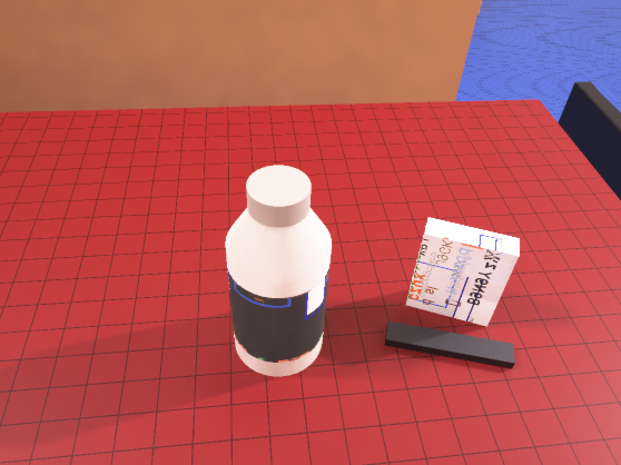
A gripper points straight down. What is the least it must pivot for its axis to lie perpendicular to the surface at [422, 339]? 2°
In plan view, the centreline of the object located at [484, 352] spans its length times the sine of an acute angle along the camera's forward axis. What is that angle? 11°
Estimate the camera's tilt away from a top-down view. 46°
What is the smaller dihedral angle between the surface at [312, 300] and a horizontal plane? 90°
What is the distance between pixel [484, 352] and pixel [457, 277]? 0.048 m
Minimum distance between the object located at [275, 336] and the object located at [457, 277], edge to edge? 0.060 m
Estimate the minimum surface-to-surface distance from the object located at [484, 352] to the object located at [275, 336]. 0.039 m
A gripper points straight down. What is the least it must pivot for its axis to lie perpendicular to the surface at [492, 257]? 90°
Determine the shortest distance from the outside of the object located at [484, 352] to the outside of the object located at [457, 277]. 0.014 m
